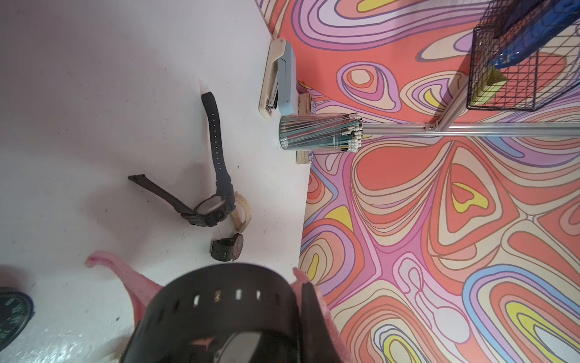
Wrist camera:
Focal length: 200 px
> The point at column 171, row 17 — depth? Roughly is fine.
about 0.22 meters
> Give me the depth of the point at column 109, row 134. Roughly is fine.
about 0.17 meters
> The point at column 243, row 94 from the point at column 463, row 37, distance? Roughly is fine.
about 0.47 meters
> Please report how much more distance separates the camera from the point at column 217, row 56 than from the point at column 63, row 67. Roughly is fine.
about 0.14 meters
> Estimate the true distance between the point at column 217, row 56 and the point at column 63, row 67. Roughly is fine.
about 0.18 meters
